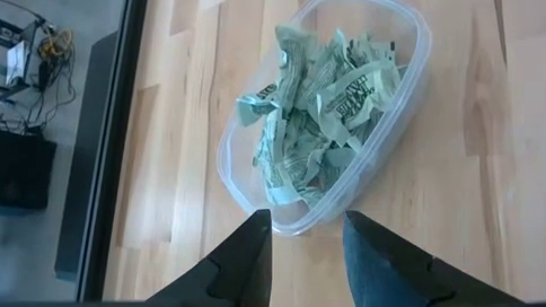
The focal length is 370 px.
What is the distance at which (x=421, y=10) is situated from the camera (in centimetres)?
23.5

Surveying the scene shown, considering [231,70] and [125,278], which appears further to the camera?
[125,278]

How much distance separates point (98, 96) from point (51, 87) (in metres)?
0.716

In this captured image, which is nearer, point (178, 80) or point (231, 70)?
point (231, 70)

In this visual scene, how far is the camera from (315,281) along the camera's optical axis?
235mm

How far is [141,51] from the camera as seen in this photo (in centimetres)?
42.3

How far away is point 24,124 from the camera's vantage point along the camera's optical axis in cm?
253.2

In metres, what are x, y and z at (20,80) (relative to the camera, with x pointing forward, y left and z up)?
(2.579, 1.780, 0.513)

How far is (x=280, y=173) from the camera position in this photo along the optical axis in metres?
0.216

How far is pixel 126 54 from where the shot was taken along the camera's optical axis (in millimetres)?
417

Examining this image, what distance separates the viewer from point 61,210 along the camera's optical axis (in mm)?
2099

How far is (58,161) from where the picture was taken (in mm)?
2249

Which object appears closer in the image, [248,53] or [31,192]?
[248,53]

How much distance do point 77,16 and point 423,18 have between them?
2892 millimetres

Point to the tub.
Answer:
[415,34]

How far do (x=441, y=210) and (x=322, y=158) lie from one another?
0.236 ft

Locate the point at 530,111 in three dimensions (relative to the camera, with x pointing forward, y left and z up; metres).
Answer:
(0.187, -0.133, 0.022)

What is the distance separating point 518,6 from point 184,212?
28.0 centimetres
